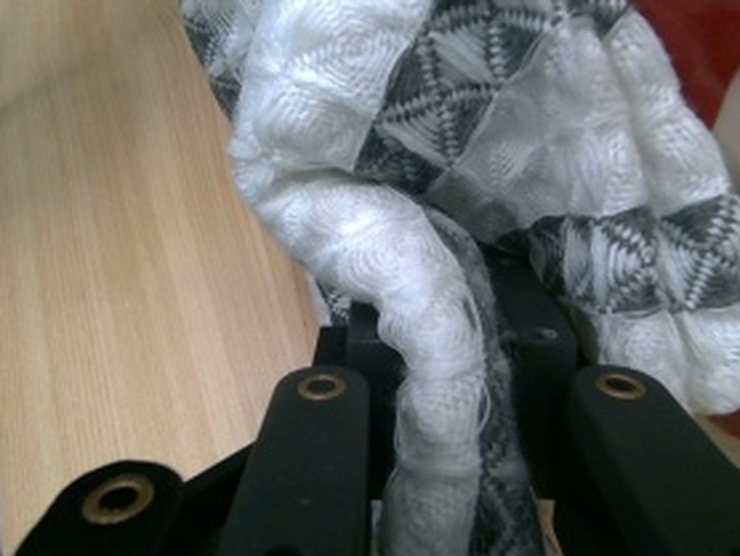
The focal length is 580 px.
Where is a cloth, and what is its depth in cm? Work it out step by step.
Pixel: (493, 147)
Opposite edges: (321, 286), (712, 136)
Size in the image = sqrt((712 - 321)^2 + (286 - 136)^2) = 419 px
Real size: about 5.8 cm
Depth = focal length * real size / size in the image = 580 * 5.8 / 419 = 8.0 cm
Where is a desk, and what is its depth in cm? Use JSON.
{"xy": [121, 254], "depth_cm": 20.1}
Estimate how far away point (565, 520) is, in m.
0.07
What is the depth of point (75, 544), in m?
0.05
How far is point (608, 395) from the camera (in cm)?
7.0
